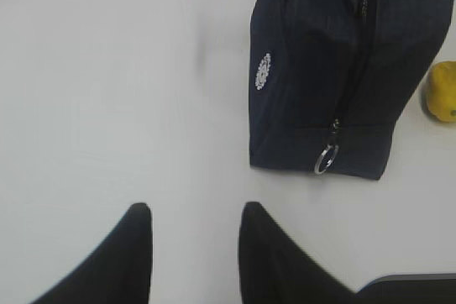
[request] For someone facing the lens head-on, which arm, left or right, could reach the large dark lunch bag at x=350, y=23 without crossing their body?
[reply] Left.
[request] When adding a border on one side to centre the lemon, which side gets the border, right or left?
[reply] Right.
